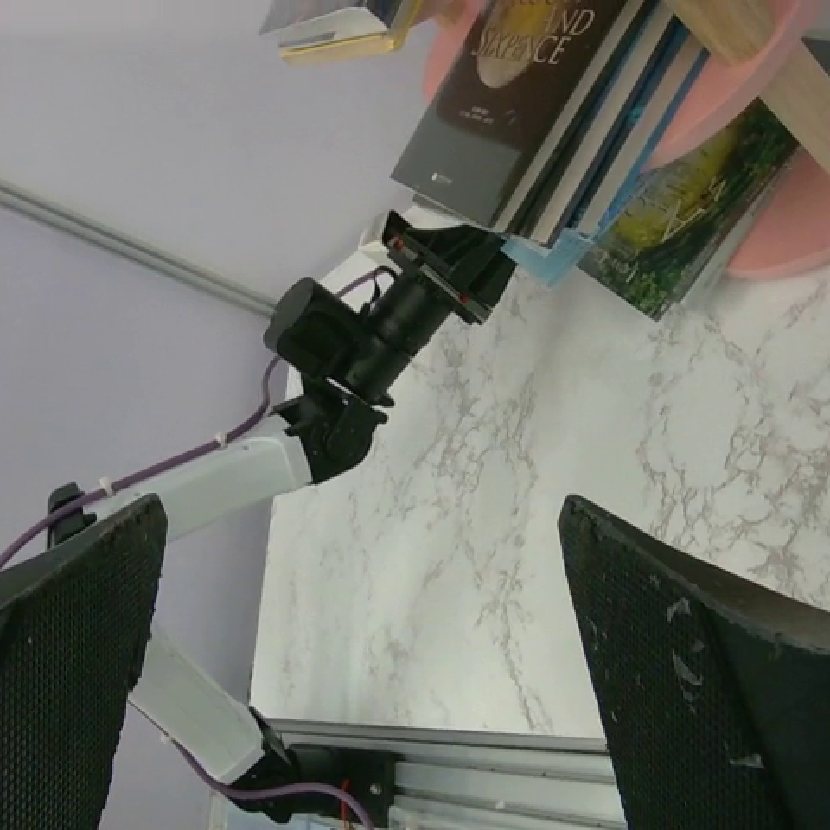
**Question:** What is the depth gap between the gripper fingertips and the wooden post @ (734, 30), along the approach direction only?
**Answer:** 0.289 m

**Question:** Looking at the gripper, is the wooden post @ (734, 30) off to its left or its right?
**Answer:** Right

